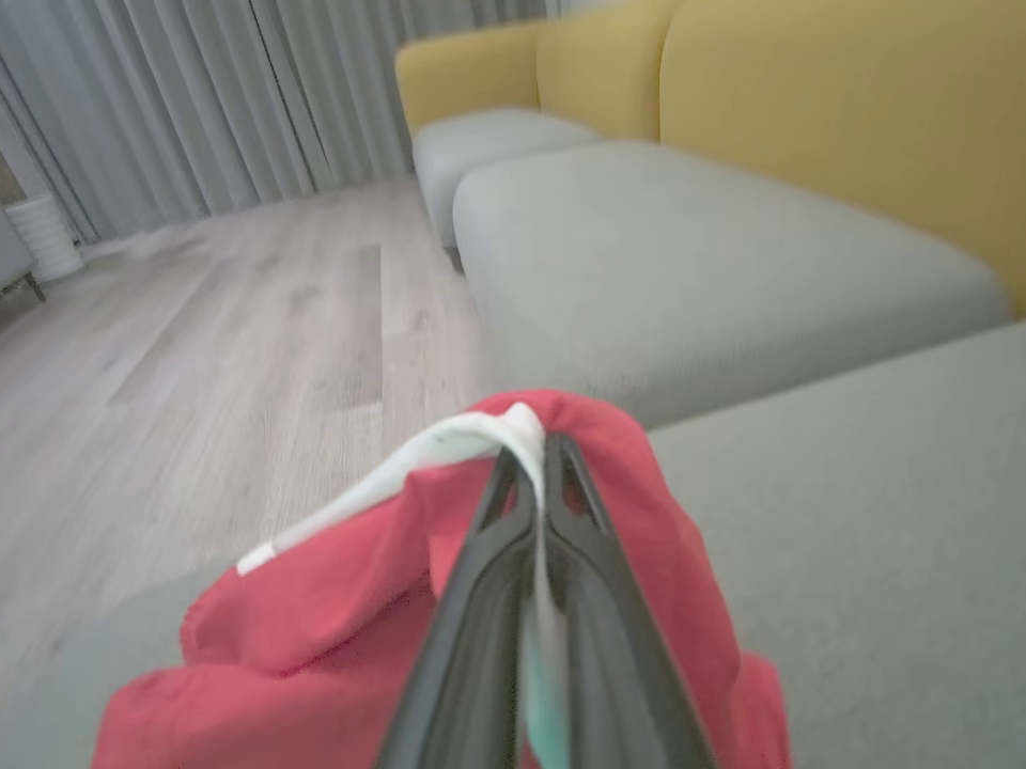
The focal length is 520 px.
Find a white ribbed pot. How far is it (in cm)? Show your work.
Location: (36, 217)
Edges: (28, 200), (61, 276)
Span in pixels = sqrt((61 - 28)^2 + (276 - 200)^2) = 83 px
Actual span: about 34.4 cm
Depth = focal length * actual span / span in pixels = 520 * 34.4 / 83 = 215.5 cm
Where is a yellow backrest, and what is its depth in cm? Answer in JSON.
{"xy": [1005, 121], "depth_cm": 59.1}
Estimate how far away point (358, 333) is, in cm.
145.2
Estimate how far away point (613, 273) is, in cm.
65.2
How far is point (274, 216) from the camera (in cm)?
278.6
